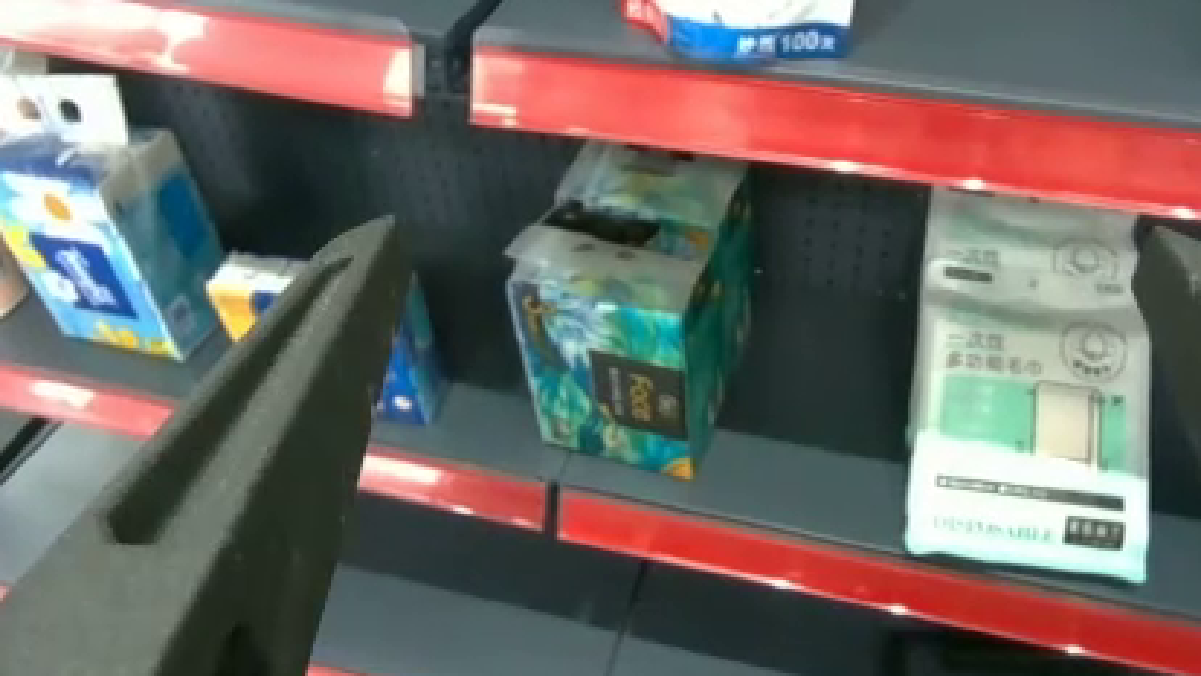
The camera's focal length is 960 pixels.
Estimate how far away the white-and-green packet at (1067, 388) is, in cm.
69.4
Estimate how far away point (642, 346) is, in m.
0.644
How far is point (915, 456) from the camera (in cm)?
69.2
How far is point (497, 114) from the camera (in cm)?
48.7
